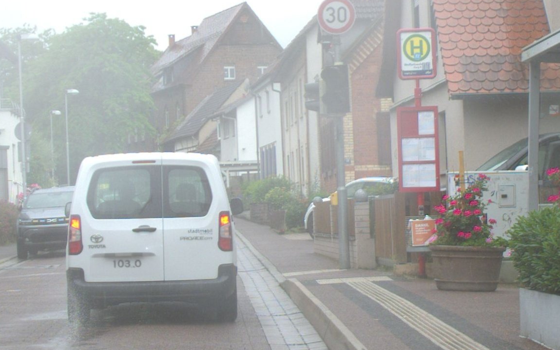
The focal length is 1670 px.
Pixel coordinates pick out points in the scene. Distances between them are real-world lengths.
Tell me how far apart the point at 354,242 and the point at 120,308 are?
9328 millimetres

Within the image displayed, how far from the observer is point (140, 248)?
54.4ft

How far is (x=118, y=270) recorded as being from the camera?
16598mm

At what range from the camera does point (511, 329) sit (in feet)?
44.4

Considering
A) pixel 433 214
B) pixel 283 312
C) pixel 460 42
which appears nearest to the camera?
pixel 283 312

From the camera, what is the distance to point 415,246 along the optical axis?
2134 cm

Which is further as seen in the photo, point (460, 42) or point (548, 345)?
point (460, 42)

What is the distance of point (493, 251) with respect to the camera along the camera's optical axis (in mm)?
17838

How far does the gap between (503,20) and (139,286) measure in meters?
11.1

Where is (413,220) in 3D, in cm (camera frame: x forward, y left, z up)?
(2125, -170, -57)

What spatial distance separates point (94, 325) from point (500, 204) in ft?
20.7

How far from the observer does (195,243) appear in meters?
16.6

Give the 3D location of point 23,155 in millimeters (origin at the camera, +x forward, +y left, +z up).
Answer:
(63454, 9777, 757)

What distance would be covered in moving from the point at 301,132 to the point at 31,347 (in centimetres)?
6281

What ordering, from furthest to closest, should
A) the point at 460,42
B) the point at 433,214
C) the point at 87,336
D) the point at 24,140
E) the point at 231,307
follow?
the point at 24,140 → the point at 460,42 → the point at 433,214 → the point at 231,307 → the point at 87,336

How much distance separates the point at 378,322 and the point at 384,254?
10.4m

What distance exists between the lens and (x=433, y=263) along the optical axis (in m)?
21.2

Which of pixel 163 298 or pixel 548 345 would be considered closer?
pixel 548 345

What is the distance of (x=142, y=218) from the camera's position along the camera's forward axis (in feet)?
54.5

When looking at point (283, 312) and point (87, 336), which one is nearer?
point (87, 336)

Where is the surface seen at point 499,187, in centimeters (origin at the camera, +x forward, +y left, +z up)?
(2081, -272, -15)

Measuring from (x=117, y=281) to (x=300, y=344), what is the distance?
7.83ft

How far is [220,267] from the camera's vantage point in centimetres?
1663
